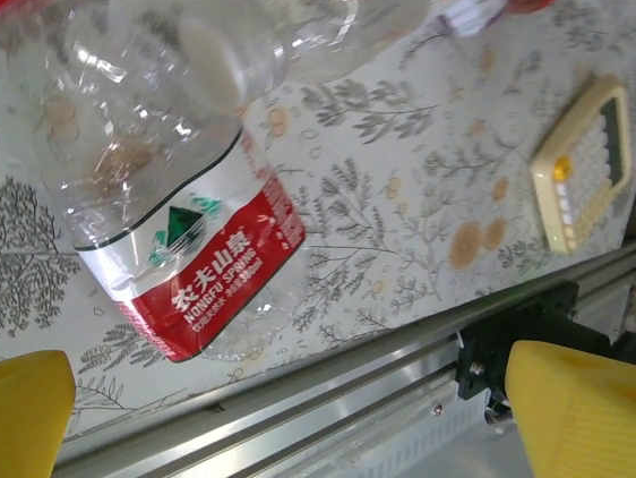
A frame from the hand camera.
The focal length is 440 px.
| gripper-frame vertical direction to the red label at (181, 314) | down |
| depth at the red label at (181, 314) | 0.166m |
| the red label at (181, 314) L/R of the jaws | left |
